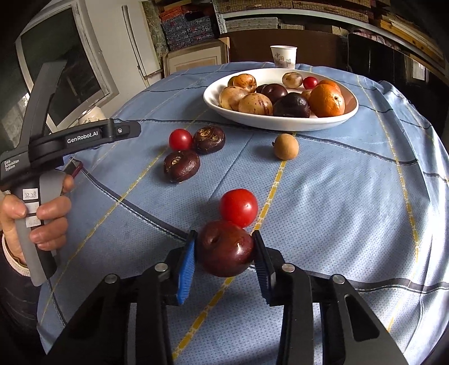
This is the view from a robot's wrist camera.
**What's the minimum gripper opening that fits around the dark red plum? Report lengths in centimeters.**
3.5 centimeters.

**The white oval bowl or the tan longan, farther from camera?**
The white oval bowl.

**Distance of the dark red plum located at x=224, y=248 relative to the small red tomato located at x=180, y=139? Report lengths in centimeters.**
14.5 centimeters.

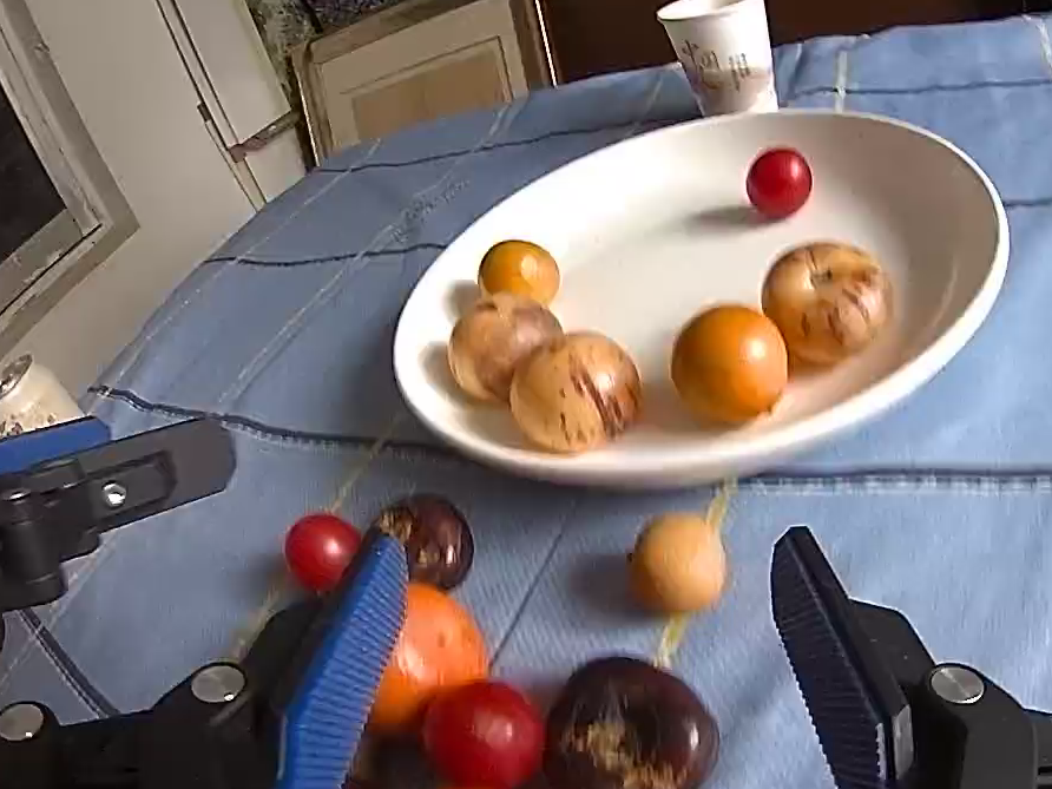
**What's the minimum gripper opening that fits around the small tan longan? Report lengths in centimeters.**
2.6 centimeters.

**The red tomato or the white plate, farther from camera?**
The red tomato.

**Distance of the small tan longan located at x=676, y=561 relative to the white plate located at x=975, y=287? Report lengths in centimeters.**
13.4 centimeters.

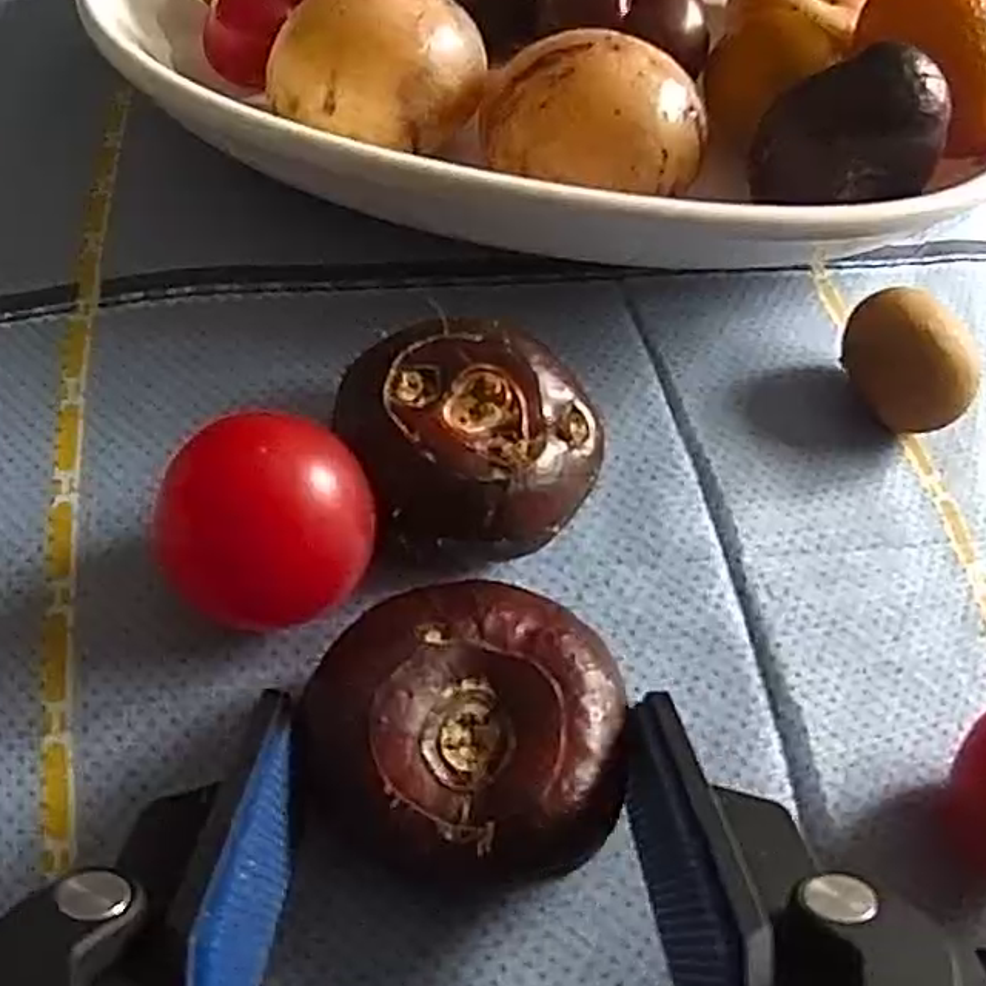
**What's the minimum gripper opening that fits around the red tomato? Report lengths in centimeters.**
3.0 centimeters.

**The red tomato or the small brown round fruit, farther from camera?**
The small brown round fruit.

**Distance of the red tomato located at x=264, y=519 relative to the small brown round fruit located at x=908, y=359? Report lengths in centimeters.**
11.8 centimeters.

